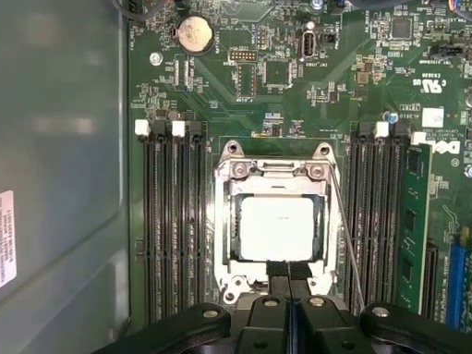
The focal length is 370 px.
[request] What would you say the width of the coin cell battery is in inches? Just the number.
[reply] 0.8
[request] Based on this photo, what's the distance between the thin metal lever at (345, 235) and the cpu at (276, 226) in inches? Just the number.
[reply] 1.8
